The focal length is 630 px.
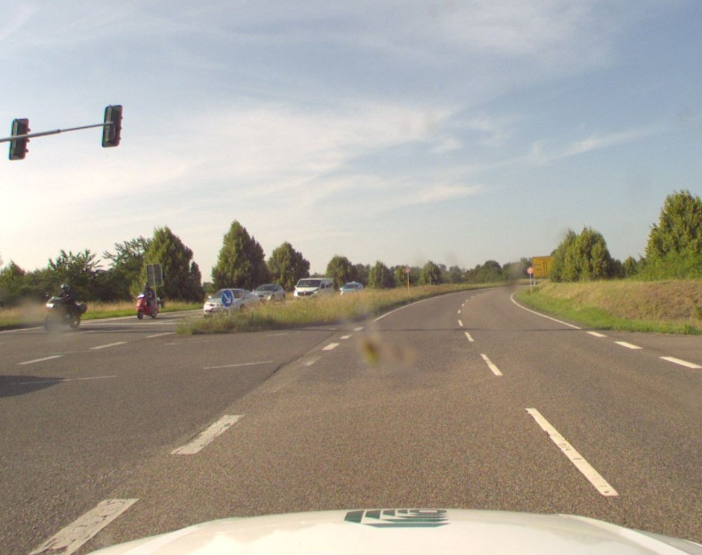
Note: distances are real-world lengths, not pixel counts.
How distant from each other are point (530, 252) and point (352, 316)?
51.3 metres

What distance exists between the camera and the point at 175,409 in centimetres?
802

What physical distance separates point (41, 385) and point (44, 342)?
9293mm

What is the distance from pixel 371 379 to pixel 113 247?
2735 inches

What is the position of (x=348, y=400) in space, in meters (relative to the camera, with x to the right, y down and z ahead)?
(-0.02, 1.60, 8.28)

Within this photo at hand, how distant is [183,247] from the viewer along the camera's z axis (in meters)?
62.0

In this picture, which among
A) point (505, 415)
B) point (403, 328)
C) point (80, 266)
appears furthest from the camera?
point (80, 266)

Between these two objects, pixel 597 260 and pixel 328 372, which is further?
pixel 597 260

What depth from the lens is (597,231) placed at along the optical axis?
5165 centimetres

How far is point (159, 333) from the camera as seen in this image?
69.2 ft

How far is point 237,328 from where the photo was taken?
66.8ft

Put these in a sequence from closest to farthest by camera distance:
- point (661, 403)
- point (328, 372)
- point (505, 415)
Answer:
point (505, 415) → point (661, 403) → point (328, 372)

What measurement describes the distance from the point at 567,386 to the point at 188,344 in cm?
1062

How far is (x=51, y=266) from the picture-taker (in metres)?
68.8

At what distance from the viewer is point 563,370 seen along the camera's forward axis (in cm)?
1056

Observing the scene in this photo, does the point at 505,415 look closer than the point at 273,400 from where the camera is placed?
Yes

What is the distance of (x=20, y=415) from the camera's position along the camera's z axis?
25.7 ft

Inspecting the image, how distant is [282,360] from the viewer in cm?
1297

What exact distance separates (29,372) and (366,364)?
6.31 meters

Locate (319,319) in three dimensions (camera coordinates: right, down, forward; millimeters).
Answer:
(-1106, 1513, 23188)

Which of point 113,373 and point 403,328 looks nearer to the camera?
point 113,373

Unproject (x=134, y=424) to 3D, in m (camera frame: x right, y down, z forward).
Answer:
(-2.39, 1.61, 7.15)

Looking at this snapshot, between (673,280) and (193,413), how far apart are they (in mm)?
23123
